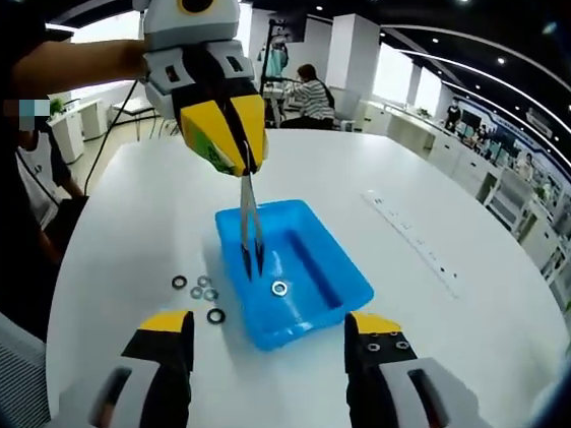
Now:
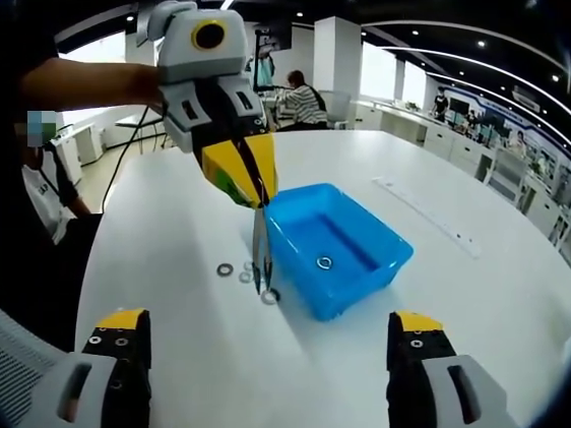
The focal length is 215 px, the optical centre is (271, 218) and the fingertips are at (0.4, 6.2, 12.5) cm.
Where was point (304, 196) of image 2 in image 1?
[273, 213]
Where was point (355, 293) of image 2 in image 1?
[303, 329]
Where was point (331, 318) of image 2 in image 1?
[272, 350]
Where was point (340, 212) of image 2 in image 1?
[309, 234]
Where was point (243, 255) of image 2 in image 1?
[199, 269]
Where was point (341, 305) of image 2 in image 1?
[286, 339]
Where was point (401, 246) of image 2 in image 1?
[362, 286]
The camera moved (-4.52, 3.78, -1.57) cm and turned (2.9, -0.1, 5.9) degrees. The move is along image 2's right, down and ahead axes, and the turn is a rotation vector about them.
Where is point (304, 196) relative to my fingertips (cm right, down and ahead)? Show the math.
Match in image 1: (273, 213)
Lens distortion: small
With the camera's turn undone = (273, 213) rotated by (-2.9, 0.1, -5.9) degrees = (273, 224)
Disparity in x = 273 - 304 = -31 px
Pixels from centre = 273 - 271 = 2 px
Depth = (focal length · move right - pixels from centre · move ahead) / disparity = (215 · (-4.52) - 2 · (-1.57)) / (-31) = (-971.8 - (-3.14)) / (-31) = -968.66 / (-31) = 31.2 cm
Right of the camera = (x - centre x) · depth / focal length = (304 - 271) · 31.2 / 215 = 4.8 cm
Down from the camera = (y - centre y) · depth / focal length = (196 - 218) · 31.2 / 215 = -3.2 cm
Offset = (right, down, depth) - fingertips = (4.8, -3.2, 31.2) - (0.4, 6.2, 12.5) = (4.4, -9.4, 18.7) cm
If I closed now, would that point be between the fingertips? no
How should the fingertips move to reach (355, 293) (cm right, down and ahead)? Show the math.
Match in image 1: (303, 329)
Lens distortion: too large to triangulate
Estimated depth ≈ 16.1 cm
Right of the camera ≈ 7.0 cm
Down from the camera ≈ 6.2 cm
Offset = (right, down, depth) - fingertips = (7.0, 6.2, 16.1) - (0.4, 6.2, 12.5) = (6.6, 0.0, 3.6) cm
If I closed now, would that point be between the fingertips? no
